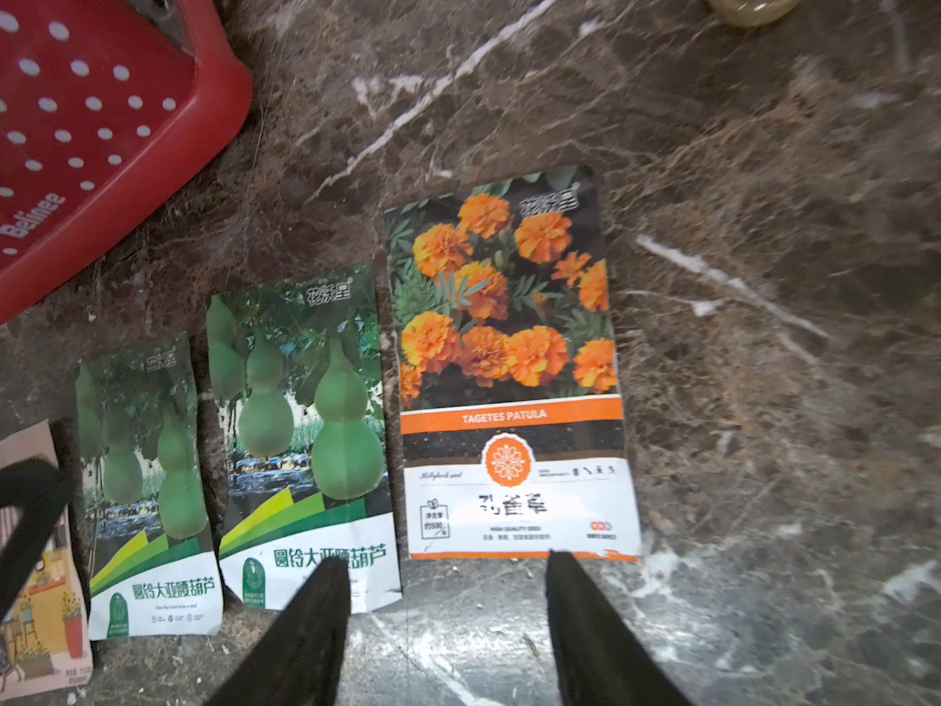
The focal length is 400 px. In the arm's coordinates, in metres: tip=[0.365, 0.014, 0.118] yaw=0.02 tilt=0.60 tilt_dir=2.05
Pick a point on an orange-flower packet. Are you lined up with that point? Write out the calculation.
Orange-flower packet: pixel (507, 367)
Where the gripper would land if it went straight down: (508, 476)
Error right in the image: about 0.000 m
Error up in the image: about 0.049 m
Image right, in the arm's axes = (cos(yaw), sin(yaw)) = (cos(0.02), sin(0.02)) = (1.000, 0.020)
Image up, in the arm's axes = (-sin(yaw), cos(yaw)) = (-0.020, 1.000)
Move = error right * image right + error up * image up = 0.000 * (1.000, 0.020) + 0.049 * (-0.020, 1.000) = (-0.001, 0.049) m
Goal = tip + move = (0.365, 0.014) + (-0.001, 0.049) = (0.364, 0.063) m
Distance to move = sqrt((-0.001)^2 + 0.049^2) = 0.049 m
Lined up (within 0.02 m)? 0.049 >= 0.02, so no
